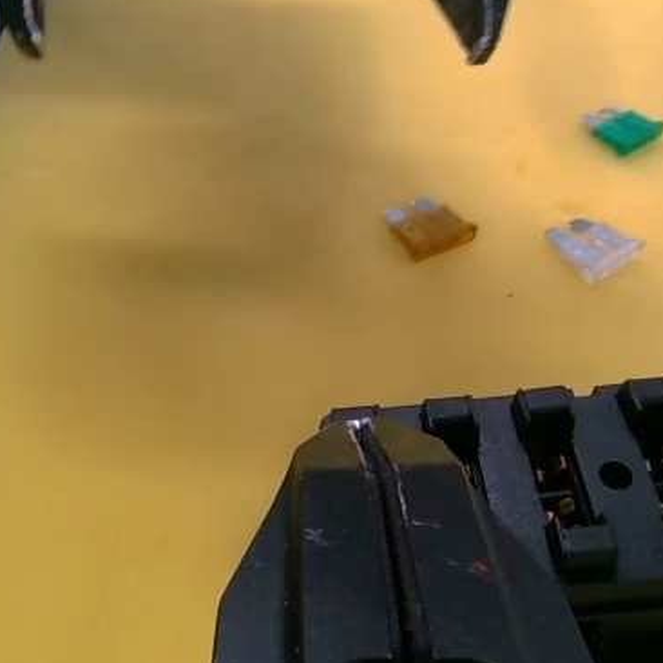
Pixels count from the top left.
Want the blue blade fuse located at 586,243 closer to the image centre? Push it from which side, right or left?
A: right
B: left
A: right
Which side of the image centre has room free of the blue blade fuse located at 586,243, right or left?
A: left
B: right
A: left
